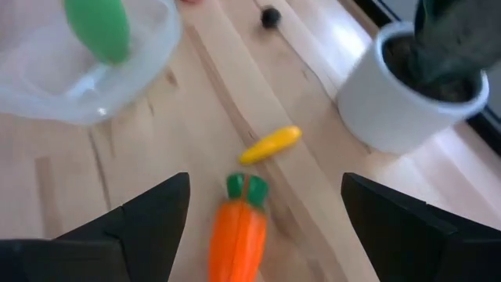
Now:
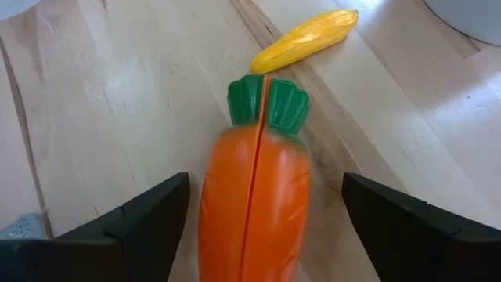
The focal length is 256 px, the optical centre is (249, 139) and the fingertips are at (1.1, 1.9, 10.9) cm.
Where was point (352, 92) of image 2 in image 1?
[296, 176]
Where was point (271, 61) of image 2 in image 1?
[251, 158]
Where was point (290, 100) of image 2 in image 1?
[258, 188]
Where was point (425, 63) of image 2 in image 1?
[340, 160]
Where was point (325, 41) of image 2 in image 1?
[282, 147]
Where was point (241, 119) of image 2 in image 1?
[233, 196]
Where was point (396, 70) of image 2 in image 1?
[322, 164]
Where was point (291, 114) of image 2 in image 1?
[258, 195]
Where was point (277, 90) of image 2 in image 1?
[252, 182]
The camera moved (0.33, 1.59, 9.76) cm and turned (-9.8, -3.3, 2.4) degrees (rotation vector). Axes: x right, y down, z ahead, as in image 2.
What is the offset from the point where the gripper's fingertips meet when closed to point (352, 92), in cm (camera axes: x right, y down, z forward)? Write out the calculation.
In image 1: (296, 176)
Lens distortion: small
With the camera's turn undone = (296, 176) rotated by (9.8, 3.3, -2.4) degrees = (312, 130)
Shift in x = 312 − 352 = -40 px
Pixels from centre = 312 − 249 = 63 px
Depth = (focal length × move right − pixels from centre × move ahead) ÷ shift = (256 × 0.33 − 63 × 9.76) ÷ (-40) = (84.48 − 614.88) ÷ (-40) = -530.4 ÷ (-40) = 13.3 cm
Right of the camera = (x − centre x) × depth ÷ focal length = (352 − 249) × 13.3 ÷ 256 = 5.4 cm
Down from the camera = (y − centre y) × depth ÷ focal length = (92 − 139) × 13.3 ÷ 256 = -2.4 cm
Offset = (right, down, depth) − fingertips = (5.4, -2.4, 13.3) − (1.1, 1.9, 10.9) = (4.3, -4.3, 2.4) cm
If I closed now, would that point be between the fingertips? no
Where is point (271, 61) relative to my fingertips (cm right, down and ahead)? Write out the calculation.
In image 1: (251, 158)
Lens distortion: small
With the camera's turn undone = (251, 158) rotated by (9.8, 3.3, -2.4) degrees = (266, 114)
Shift in y = 114 − 61 = 53 px
Pixels from centre = 114 − 139 = -25 px
Depth = (focal length × move down − pixels from centre × move ahead) ÷ shift = (256 × 1.59 − (-25) × 9.76) ÷ 53 = (407.04 − (-244)) ÷ 53 = 651.04 ÷ 53 = 12.3 cm
Right of the camera = (x − centre x) × depth ÷ focal length = (271 − 249) × 12.3 ÷ 256 = 1.1 cm
Down from the camera = (y − centre y) × depth ÷ focal length = (61 − 139) × 12.3 ÷ 256 = -3.7 cm
Offset = (right, down, depth) − fingertips = (1.1, -3.7, 12.3) − (1.1, 1.9, 10.9) = (0.0, -5.6, 1.4) cm
If I closed now, would that point be between the fingertips? no
